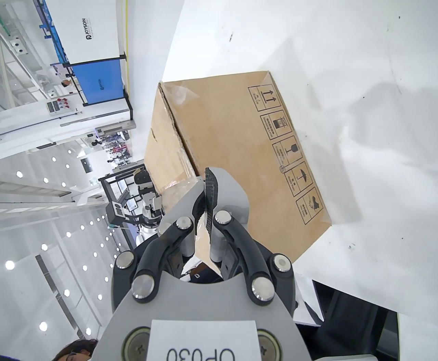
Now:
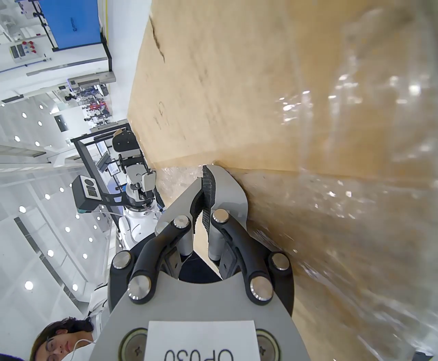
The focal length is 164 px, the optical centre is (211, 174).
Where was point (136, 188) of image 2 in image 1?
[148, 208]
